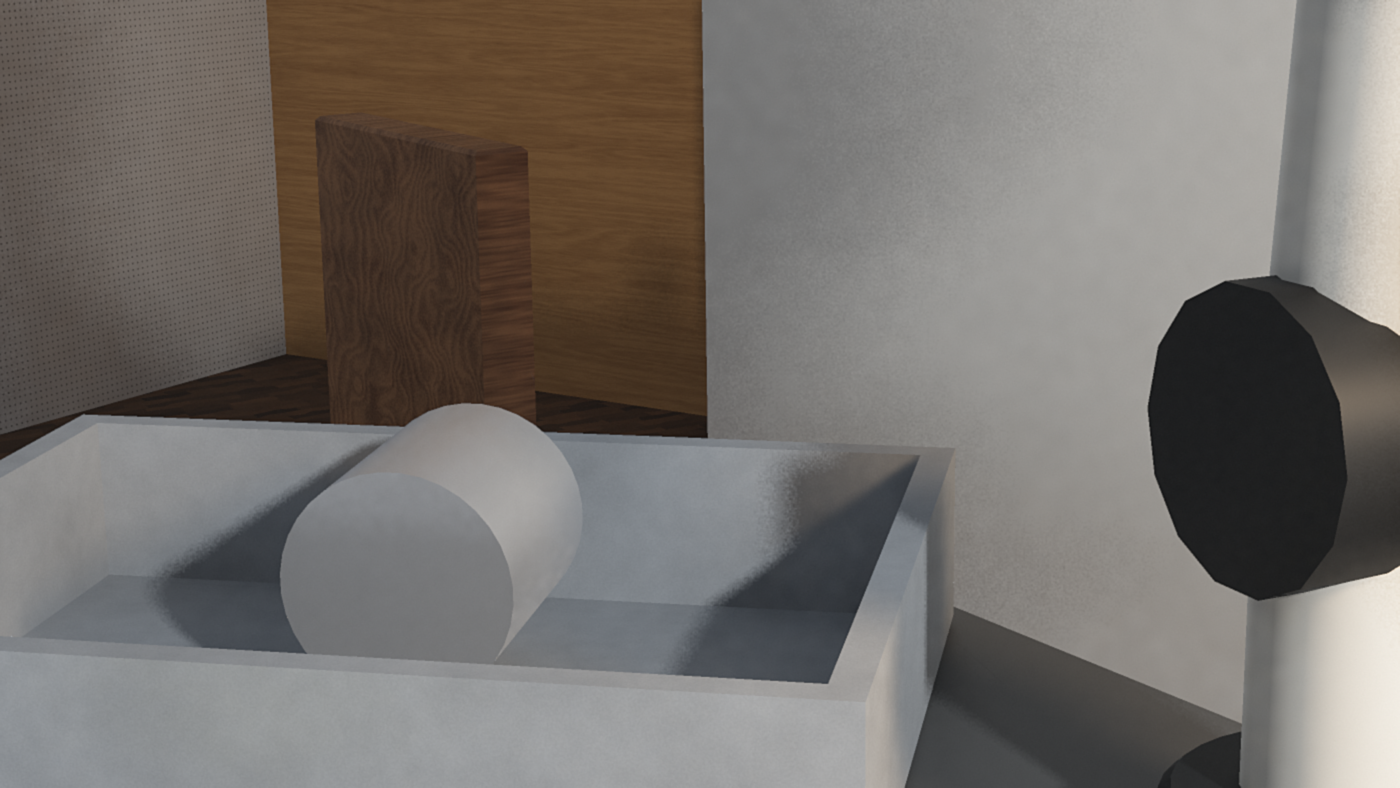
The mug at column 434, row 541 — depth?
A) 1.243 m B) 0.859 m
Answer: B
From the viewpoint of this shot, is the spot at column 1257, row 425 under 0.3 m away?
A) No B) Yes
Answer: A
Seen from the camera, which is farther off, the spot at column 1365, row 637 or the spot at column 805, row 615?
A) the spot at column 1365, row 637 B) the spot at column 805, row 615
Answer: B
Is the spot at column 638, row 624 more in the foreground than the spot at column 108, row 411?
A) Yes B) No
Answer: A
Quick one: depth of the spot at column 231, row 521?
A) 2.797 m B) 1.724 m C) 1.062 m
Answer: C
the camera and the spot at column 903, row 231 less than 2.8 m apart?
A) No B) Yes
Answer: B
